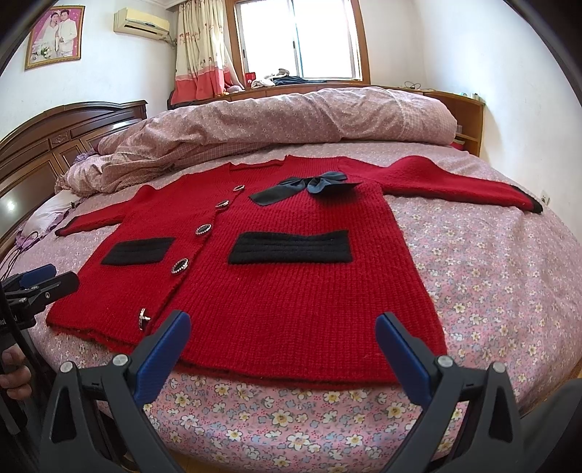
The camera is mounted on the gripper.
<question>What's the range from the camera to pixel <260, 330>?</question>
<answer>Approximately 5.7 inches.</answer>
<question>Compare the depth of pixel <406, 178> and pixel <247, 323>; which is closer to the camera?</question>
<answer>Pixel <247, 323>.</answer>
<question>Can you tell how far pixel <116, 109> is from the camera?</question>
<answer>Approximately 46.9 inches.</answer>
